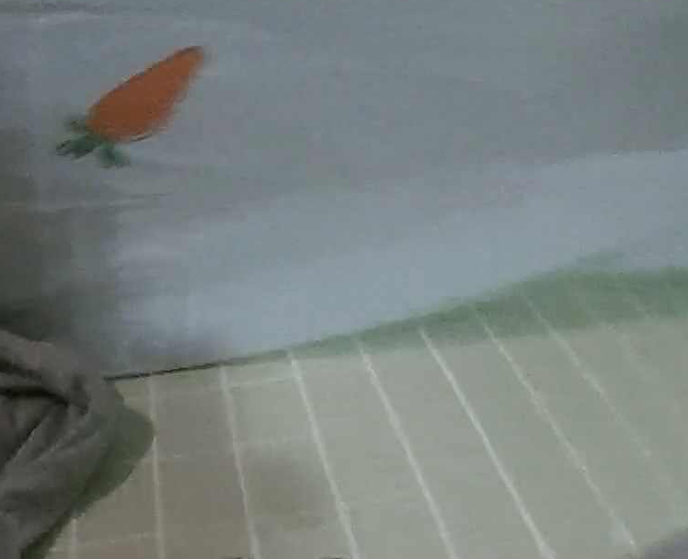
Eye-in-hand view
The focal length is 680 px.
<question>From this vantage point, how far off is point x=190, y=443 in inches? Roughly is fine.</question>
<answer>roughly 12 inches</answer>
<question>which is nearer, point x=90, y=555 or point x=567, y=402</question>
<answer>point x=90, y=555</answer>
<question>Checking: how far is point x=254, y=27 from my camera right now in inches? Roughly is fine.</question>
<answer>roughly 10 inches</answer>
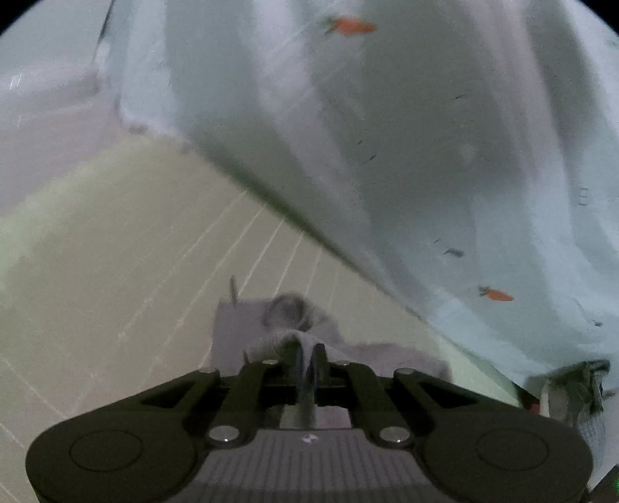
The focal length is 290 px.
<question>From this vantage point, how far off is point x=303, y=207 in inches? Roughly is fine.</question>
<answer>roughly 17 inches</answer>
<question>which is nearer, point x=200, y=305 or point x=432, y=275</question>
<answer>point x=200, y=305</answer>
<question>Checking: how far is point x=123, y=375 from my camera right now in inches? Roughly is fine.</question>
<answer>roughly 8 inches</answer>
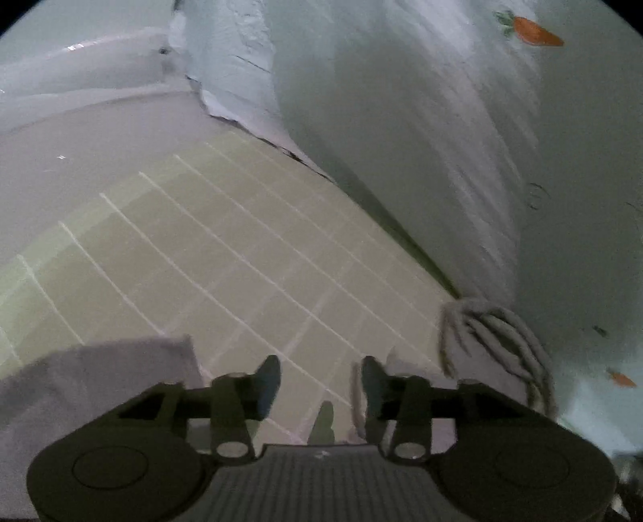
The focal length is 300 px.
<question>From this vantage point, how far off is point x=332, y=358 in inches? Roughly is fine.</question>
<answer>roughly 9 inches</answer>
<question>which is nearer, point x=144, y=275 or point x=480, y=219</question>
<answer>point x=144, y=275</answer>
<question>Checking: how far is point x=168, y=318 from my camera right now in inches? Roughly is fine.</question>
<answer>roughly 7 inches</answer>
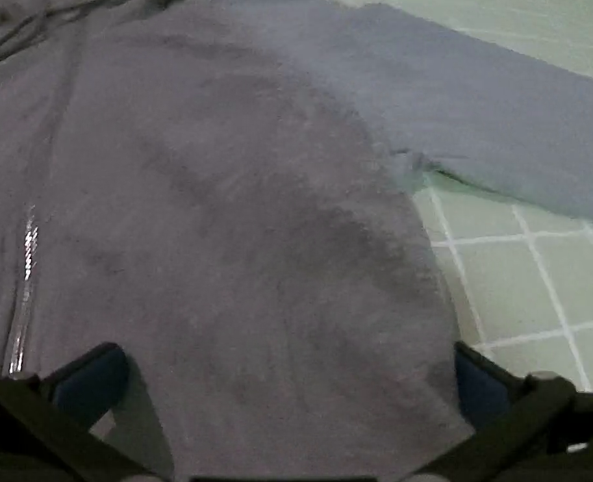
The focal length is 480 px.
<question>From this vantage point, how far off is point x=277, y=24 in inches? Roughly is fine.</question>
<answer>roughly 11 inches</answer>
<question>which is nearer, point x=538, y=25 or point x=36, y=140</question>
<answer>point x=36, y=140</answer>
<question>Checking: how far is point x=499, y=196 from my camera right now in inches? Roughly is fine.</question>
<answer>roughly 8 inches</answer>
